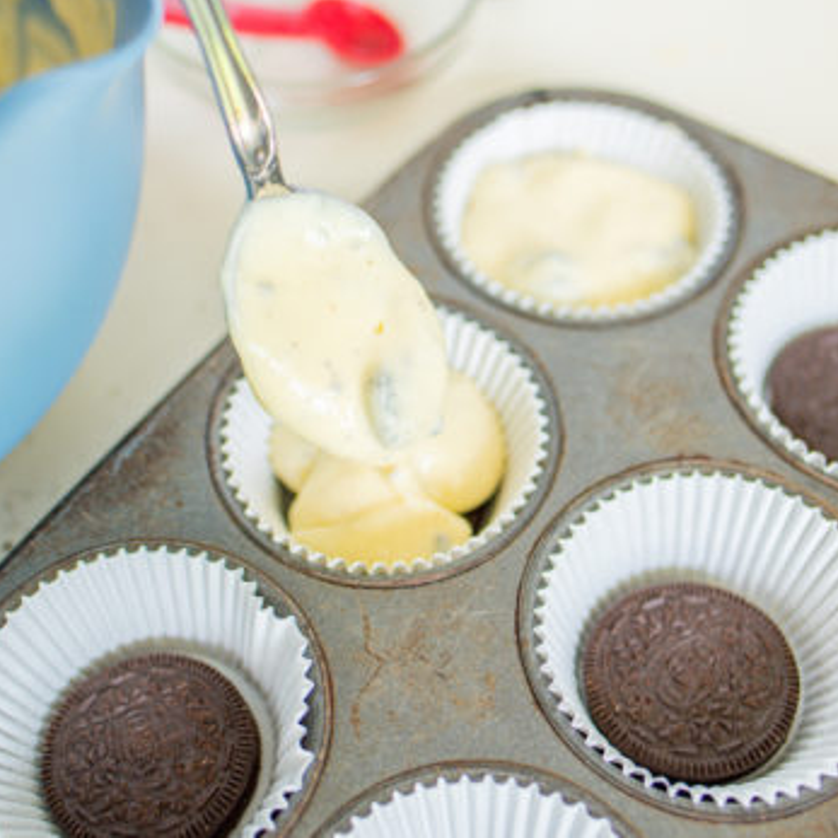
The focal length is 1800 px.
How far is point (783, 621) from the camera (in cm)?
36.7
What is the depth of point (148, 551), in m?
0.35
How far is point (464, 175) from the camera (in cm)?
42.0
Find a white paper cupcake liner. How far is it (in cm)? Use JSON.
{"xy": [757, 573], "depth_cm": 36.9}
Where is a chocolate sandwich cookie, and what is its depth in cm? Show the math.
Location: (689, 682)
Edges: (588, 633), (790, 728)
Apparent span = √((790 - 588)² + (728 - 633)²) = 223 px
True span ≈ 4.4 cm
Distance = focal length · true span / apparent span = 1800 · 4.4 / 223 = 35.5 cm
